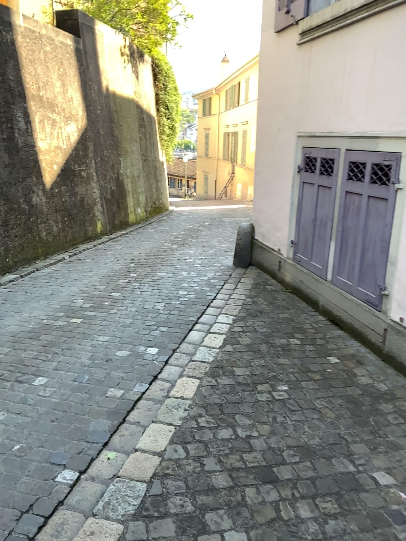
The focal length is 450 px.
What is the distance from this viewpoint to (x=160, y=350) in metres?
3.25

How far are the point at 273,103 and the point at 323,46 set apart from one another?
0.96 meters

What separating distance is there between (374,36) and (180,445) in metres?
3.01

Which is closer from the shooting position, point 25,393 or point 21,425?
point 21,425

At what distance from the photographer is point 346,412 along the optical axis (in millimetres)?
2598

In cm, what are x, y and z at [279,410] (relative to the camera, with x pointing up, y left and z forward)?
(-79, -42, 254)

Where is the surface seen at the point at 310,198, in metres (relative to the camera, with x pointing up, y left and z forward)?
(0.67, -1.02, 4.28)

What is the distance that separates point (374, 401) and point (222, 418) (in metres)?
1.00

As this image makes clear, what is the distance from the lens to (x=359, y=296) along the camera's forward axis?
3580 millimetres

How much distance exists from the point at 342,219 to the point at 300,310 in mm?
924

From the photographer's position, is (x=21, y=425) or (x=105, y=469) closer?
(x=105, y=469)

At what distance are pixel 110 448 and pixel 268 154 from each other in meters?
3.72

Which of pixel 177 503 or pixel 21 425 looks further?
pixel 21 425

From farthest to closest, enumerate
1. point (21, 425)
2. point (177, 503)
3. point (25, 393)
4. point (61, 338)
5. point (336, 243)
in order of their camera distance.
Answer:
point (336, 243)
point (61, 338)
point (25, 393)
point (21, 425)
point (177, 503)

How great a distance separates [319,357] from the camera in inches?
128

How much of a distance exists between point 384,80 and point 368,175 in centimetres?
67

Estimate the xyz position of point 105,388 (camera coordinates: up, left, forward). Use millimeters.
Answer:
(-721, 590, 2707)

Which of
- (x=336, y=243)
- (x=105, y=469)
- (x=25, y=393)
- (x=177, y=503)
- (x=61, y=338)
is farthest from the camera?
(x=336, y=243)

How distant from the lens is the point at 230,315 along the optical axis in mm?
3957

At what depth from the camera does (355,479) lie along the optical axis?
2066 millimetres

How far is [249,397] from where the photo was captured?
263cm

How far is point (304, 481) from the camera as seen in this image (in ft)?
6.61

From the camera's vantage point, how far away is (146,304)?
427cm
